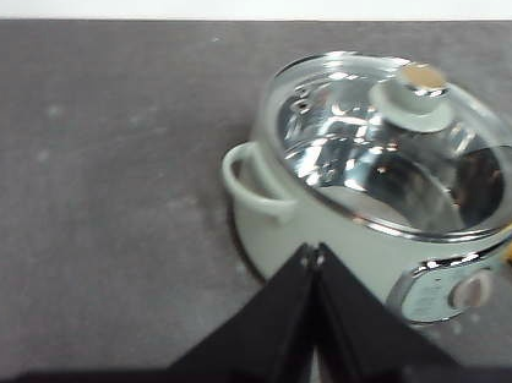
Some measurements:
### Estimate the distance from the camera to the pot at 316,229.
40.2 cm

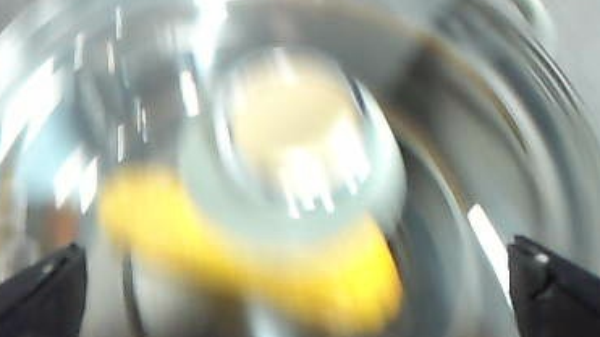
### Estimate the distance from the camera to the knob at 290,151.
21.2 cm

